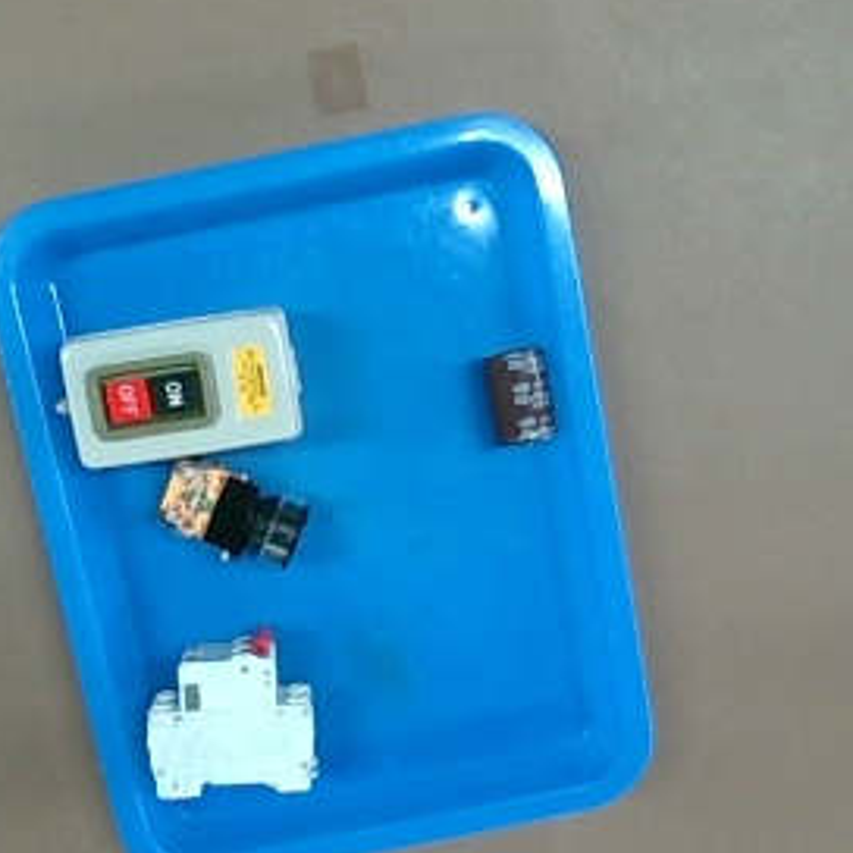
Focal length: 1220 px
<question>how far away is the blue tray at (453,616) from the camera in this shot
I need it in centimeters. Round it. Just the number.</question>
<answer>60</answer>
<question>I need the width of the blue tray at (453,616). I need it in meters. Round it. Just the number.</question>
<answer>0.26</answer>
